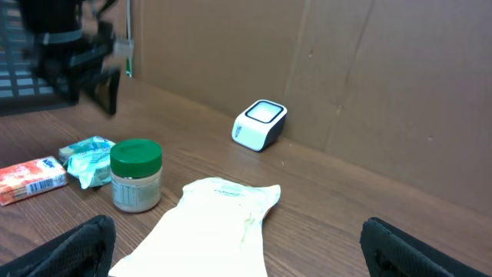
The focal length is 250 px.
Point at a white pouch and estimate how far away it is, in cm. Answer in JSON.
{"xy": [204, 241], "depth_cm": 29.1}
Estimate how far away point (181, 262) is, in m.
0.266
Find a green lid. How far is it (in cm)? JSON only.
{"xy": [135, 155], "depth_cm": 32.6}
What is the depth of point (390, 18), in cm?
49.1
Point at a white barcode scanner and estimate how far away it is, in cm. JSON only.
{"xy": [258, 123], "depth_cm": 57.0}
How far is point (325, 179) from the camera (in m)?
0.512
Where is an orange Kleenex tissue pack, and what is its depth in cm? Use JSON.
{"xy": [29, 178], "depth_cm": 33.6}
